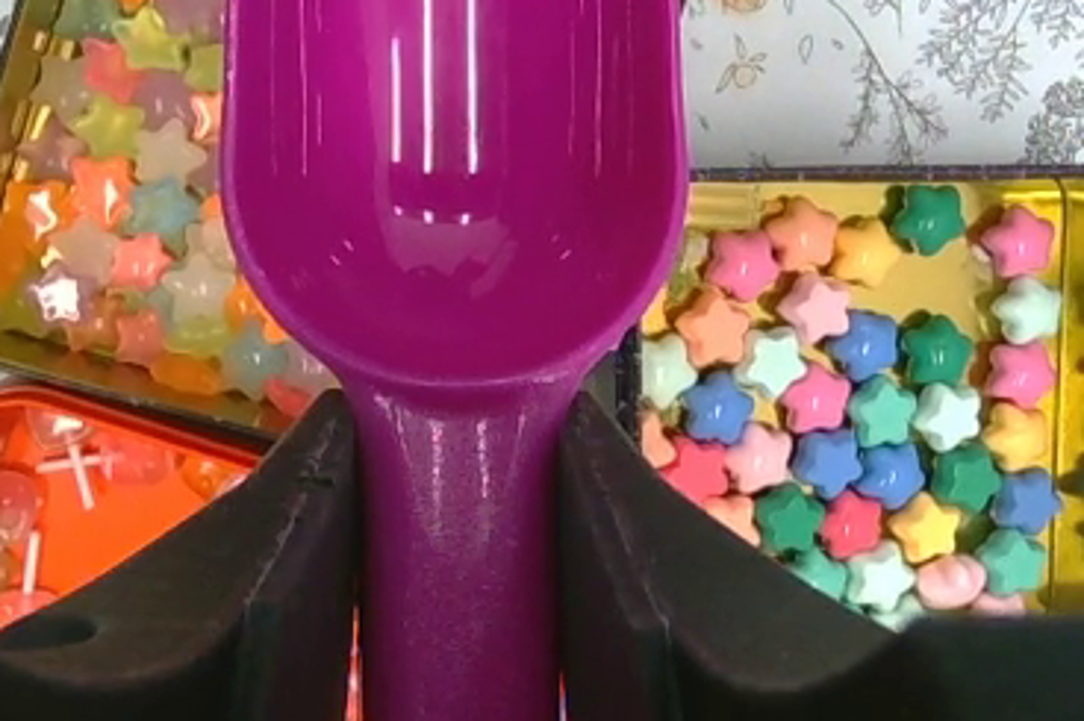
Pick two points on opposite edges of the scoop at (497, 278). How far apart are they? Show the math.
True span: about 4.8 cm
Edge pixels: (251, 278), (661, 278)
Apparent span = 661 - 251 = 410 px
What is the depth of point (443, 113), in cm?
17.0
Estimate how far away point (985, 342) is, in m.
0.39
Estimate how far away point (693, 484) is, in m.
0.37
